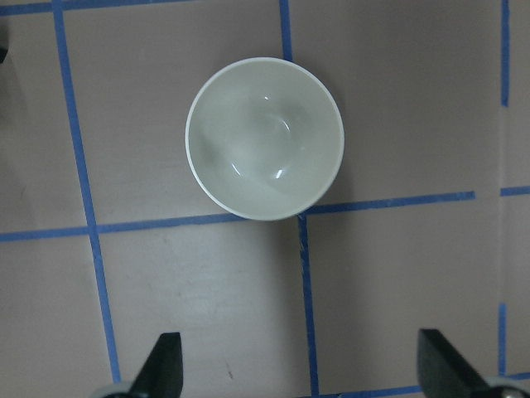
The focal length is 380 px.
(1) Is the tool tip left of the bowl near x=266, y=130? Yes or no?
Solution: No.
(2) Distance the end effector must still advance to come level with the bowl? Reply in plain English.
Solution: The bowl: 0.282 m.
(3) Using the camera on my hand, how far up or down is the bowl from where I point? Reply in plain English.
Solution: Go 0.104 m up.
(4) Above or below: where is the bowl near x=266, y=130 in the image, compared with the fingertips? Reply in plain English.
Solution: In the image, the bowl near x=266, y=130 is above the fingertips.
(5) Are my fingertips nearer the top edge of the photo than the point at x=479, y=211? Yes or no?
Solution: No.
